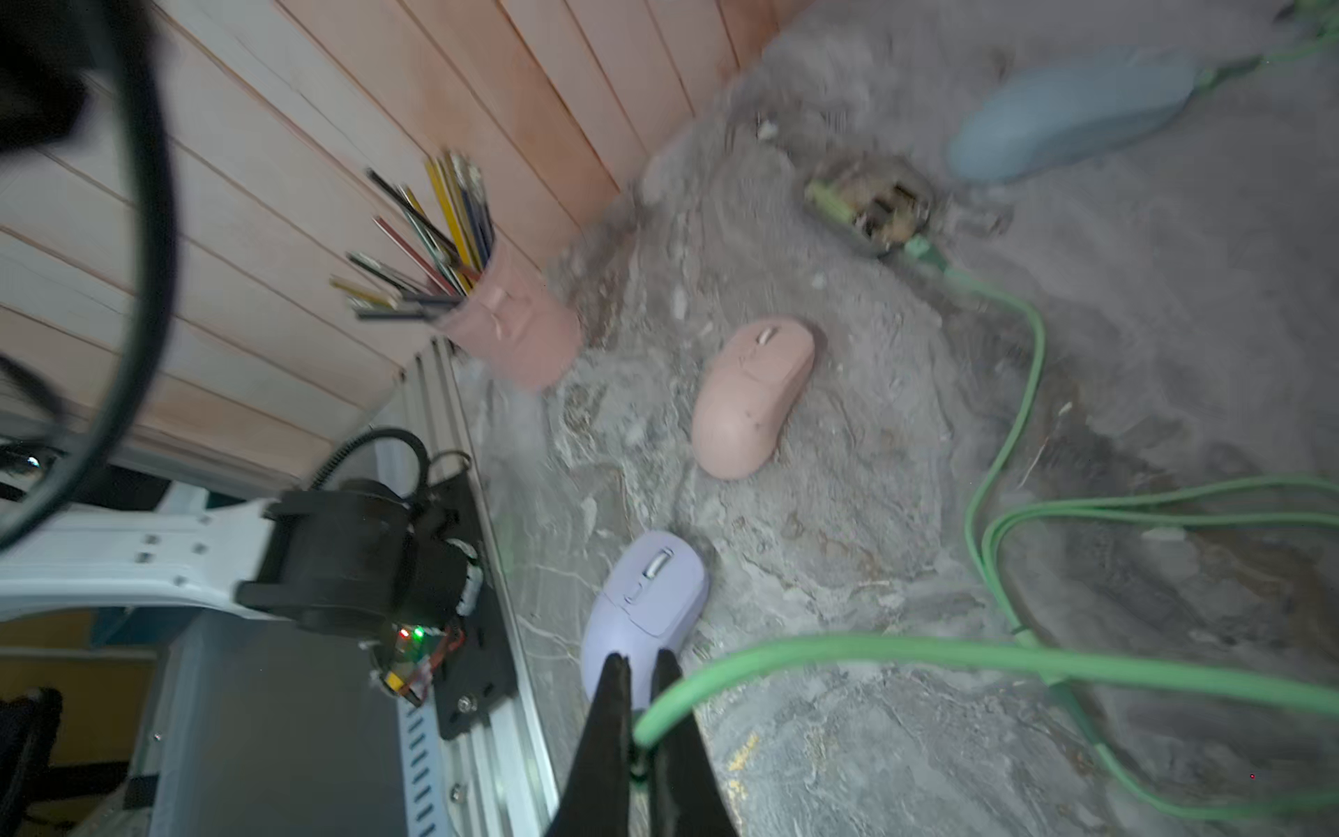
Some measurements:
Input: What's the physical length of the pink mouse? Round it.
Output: 4 in
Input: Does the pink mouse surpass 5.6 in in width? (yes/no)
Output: no
